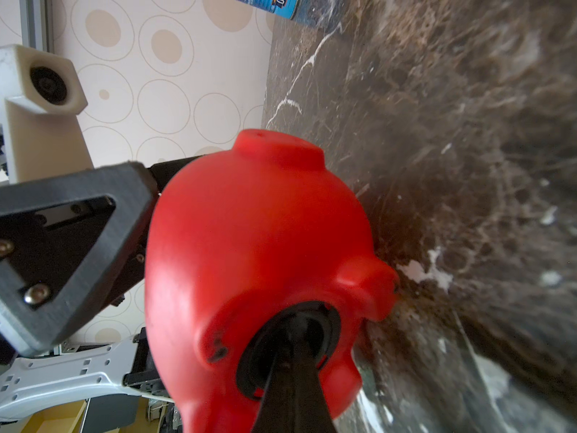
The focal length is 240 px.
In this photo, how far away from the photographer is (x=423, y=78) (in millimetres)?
98

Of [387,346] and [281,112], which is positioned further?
[281,112]

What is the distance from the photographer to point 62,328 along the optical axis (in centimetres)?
10.2

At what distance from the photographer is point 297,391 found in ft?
0.221

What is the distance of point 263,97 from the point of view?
22.90 inches

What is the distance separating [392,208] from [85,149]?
204 mm

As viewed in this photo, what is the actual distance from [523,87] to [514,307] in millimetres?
55

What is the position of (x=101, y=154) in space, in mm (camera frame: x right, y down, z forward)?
(-404, -125, 531)

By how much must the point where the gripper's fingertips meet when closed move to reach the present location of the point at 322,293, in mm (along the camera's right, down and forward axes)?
(9, -26, -13)

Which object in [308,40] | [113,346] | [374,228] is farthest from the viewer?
[113,346]

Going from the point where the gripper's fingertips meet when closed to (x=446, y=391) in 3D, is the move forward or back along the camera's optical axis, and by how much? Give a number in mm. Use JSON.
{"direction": "back", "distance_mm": 18}

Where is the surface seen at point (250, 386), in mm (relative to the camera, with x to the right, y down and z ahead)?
(-13, 57, 88)

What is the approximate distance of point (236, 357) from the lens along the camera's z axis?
8.0 cm

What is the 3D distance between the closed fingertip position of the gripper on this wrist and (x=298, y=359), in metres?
0.017

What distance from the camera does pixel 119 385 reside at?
0.308 metres

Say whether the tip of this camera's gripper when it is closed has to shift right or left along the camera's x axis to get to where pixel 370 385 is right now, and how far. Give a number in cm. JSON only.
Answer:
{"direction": "right", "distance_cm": 3.6}

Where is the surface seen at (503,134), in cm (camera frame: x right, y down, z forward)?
(6.2, -2.2, 6.8)

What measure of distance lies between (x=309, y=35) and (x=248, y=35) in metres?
0.368

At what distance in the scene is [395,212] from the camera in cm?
10.8

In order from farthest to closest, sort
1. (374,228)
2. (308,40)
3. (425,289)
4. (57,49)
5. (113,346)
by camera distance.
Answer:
1. (57,49)
2. (113,346)
3. (308,40)
4. (374,228)
5. (425,289)

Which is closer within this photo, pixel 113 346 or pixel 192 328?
pixel 192 328

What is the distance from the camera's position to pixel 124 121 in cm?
52.6

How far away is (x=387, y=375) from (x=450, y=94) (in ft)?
0.351

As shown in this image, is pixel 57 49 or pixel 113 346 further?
pixel 57 49

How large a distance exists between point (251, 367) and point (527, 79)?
116 millimetres

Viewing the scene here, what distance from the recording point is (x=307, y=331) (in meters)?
0.091

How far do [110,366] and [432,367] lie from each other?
15.39 inches
